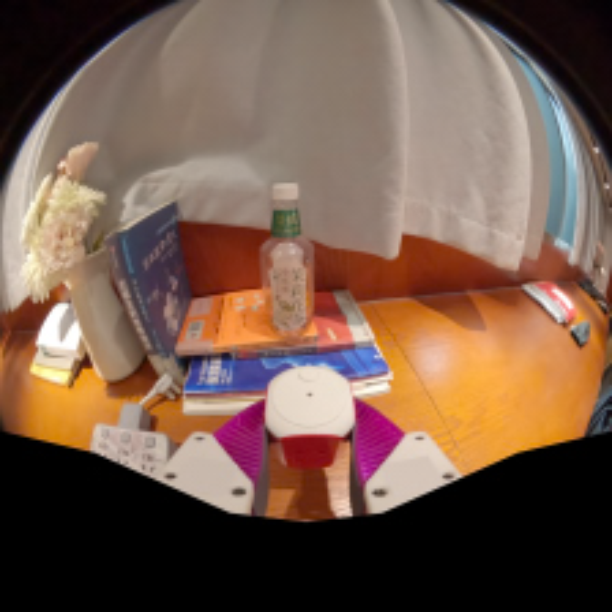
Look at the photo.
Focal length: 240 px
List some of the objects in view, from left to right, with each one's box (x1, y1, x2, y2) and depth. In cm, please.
- blue book: [104, 202, 191, 382], 23.7 cm
- gray power plug: [117, 402, 150, 432], 22.3 cm
- white plastic object: [139, 374, 180, 407], 27.9 cm
- white plastic object: [156, 432, 254, 514], 6.8 cm
- orange book: [175, 295, 224, 355], 35.3 cm
- blue book: [183, 347, 391, 396], 30.8 cm
- orange book: [216, 290, 317, 352], 36.1 cm
- clear glass bottle: [260, 183, 314, 339], 27.3 cm
- white plastic object: [273, 183, 298, 199], 24.5 cm
- white plastic object: [363, 432, 462, 514], 7.0 cm

